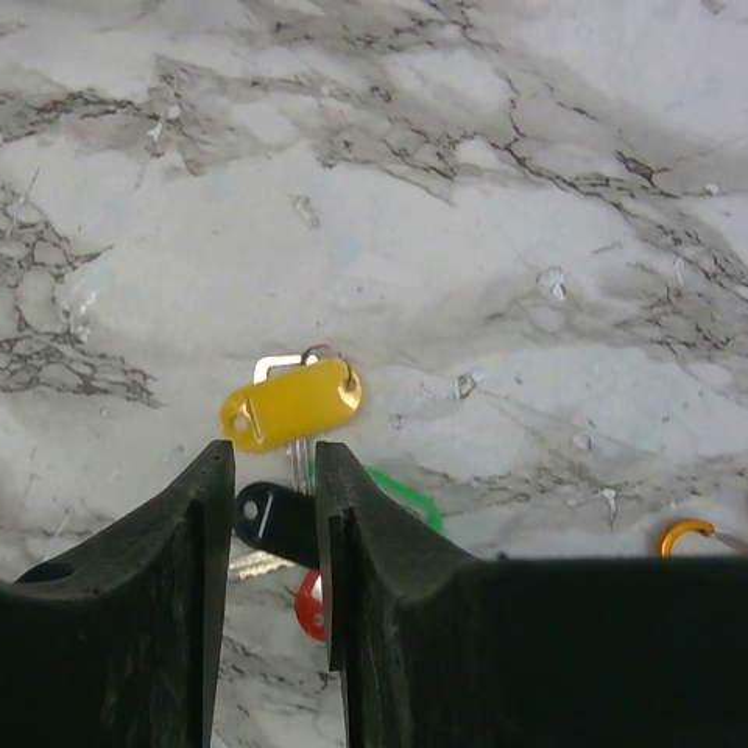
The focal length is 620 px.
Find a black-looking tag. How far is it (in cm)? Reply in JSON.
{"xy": [273, 518], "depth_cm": 19.9}
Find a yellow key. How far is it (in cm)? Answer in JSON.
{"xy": [290, 404], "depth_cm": 20.0}
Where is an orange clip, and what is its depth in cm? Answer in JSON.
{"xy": [720, 538], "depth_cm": 19.2}
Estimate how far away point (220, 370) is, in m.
0.209
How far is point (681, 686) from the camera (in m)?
0.030
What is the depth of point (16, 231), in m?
0.218
